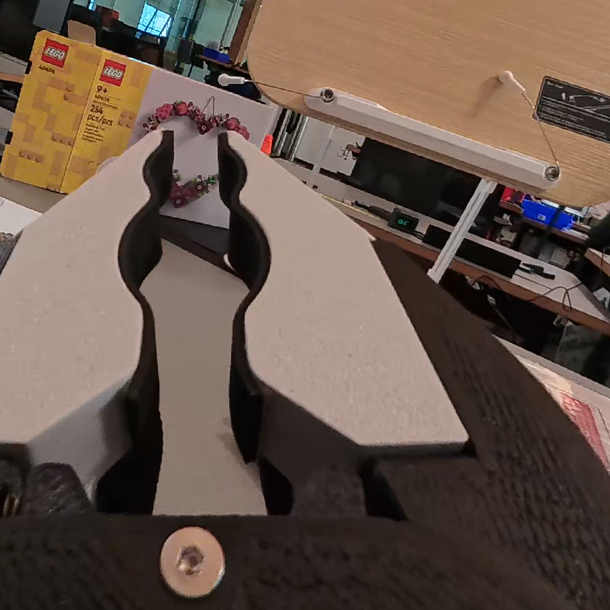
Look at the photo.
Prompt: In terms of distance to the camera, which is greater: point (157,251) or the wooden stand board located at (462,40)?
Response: The farther one is the wooden stand board located at (462,40).

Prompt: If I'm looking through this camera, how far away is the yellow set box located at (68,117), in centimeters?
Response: 44.0 cm.

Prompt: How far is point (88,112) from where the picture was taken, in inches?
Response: Depth: 17.5 in.

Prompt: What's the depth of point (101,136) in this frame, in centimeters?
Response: It's roughly 46.1 cm from the lens.

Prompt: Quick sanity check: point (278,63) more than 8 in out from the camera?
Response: Yes.

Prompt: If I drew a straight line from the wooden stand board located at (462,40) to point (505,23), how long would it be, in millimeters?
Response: About 41 mm apart.

